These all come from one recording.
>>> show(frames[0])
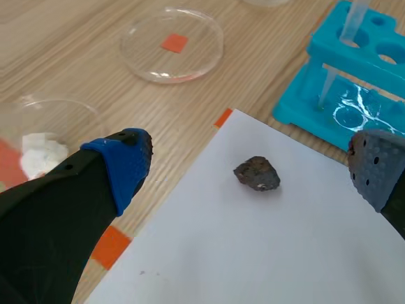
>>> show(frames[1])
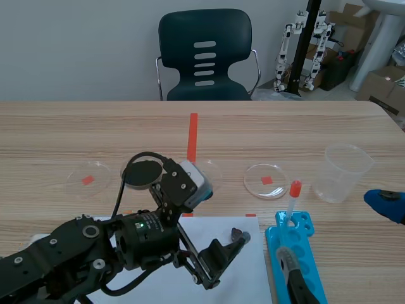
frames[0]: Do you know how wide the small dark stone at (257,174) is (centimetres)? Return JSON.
{"value_cm": 2}

